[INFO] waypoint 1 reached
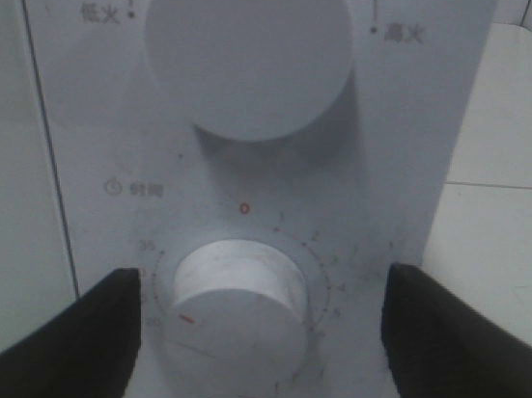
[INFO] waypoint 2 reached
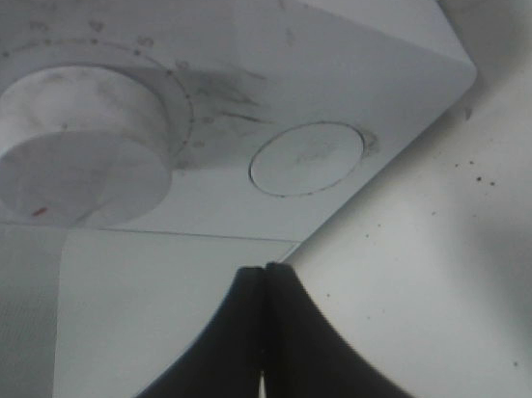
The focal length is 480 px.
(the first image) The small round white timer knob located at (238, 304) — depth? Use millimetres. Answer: 115 mm
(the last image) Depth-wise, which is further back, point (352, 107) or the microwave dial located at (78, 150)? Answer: point (352, 107)
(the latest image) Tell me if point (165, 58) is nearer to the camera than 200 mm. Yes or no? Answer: yes
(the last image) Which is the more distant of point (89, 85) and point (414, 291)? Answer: point (414, 291)
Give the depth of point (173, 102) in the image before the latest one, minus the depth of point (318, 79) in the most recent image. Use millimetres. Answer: -26 mm
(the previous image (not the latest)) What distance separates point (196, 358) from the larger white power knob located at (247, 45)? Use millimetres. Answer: 80 mm
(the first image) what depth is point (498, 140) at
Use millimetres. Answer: 494 mm
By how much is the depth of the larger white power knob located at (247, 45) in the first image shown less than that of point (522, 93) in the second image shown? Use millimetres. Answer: 55 mm
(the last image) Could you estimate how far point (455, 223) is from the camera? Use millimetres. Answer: 152 mm
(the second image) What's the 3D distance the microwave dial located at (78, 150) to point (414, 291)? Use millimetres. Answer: 117 mm
